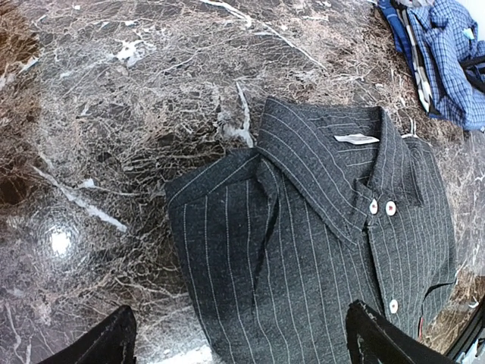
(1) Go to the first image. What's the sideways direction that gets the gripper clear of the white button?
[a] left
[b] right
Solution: [a] left
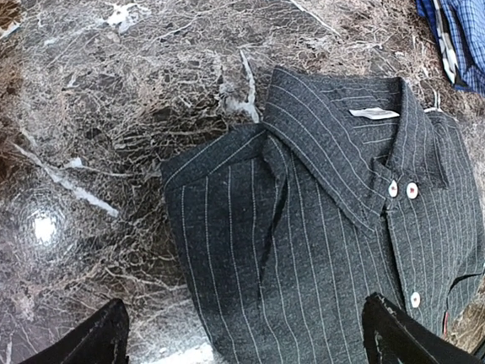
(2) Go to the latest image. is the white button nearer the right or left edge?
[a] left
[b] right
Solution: [b] right
